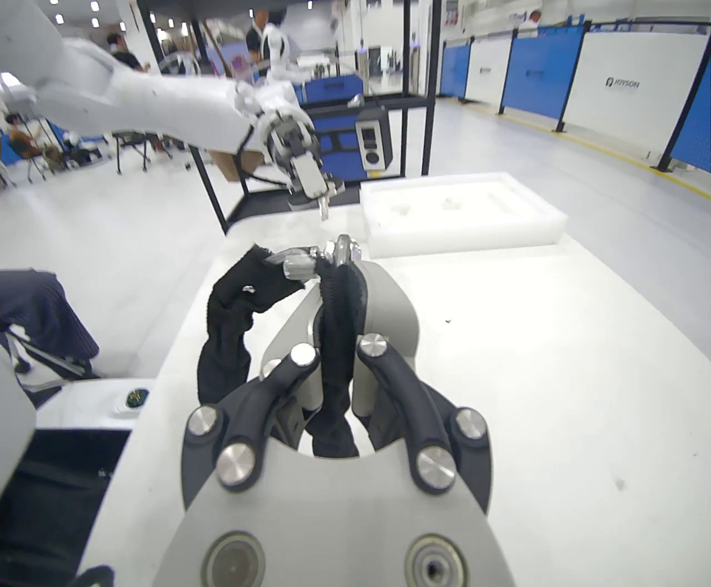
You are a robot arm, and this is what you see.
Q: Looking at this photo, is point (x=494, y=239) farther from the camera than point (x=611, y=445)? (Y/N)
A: Y
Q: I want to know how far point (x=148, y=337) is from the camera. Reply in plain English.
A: The camera is 115.0cm from point (x=148, y=337).
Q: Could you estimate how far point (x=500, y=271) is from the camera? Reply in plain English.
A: Roughly 36.8cm from the viewpoint.
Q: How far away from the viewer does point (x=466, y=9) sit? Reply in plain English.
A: Roughly 391.3cm from the viewpoint.
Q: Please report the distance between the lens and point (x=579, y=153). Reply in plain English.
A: 236.9cm or so.
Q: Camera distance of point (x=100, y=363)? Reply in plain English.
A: About 105.7cm from the camera.
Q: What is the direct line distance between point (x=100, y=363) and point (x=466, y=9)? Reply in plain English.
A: Close to 638.6cm.
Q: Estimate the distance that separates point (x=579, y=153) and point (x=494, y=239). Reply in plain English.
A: Around 311.2cm.
